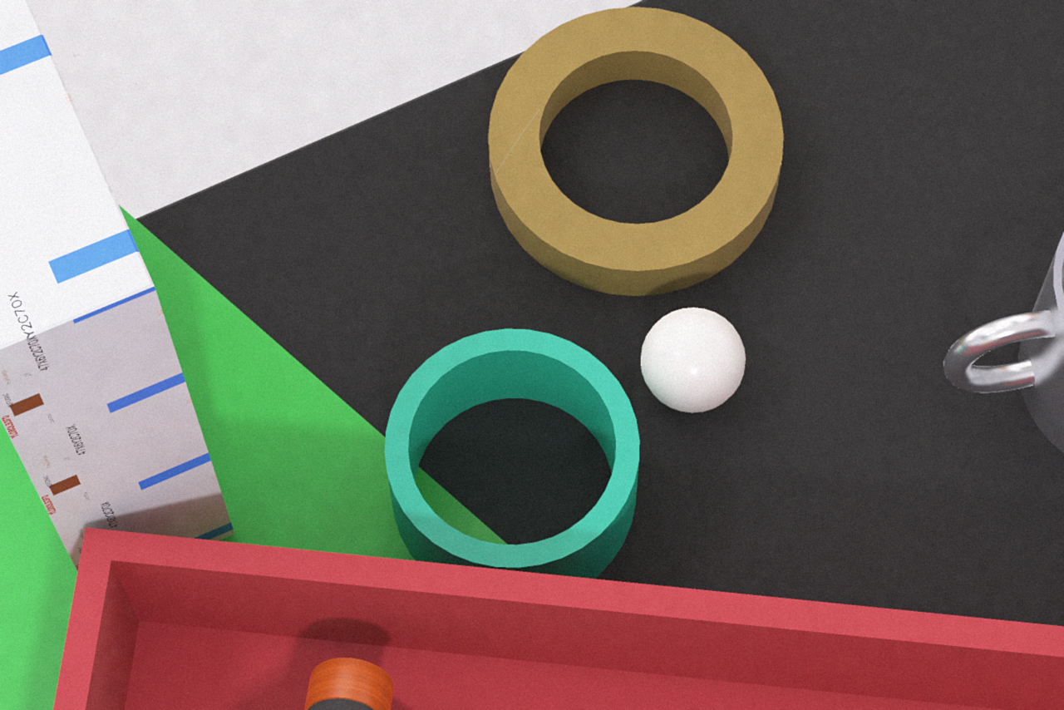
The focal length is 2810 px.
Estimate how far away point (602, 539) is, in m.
1.02
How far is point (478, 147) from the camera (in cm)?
112.6
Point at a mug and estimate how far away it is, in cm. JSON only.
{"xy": [1033, 355], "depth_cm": 105.5}
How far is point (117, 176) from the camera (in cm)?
182.9
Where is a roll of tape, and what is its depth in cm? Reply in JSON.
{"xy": [658, 59], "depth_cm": 111.9}
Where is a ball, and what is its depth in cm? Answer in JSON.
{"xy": [692, 360], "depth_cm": 104.8}
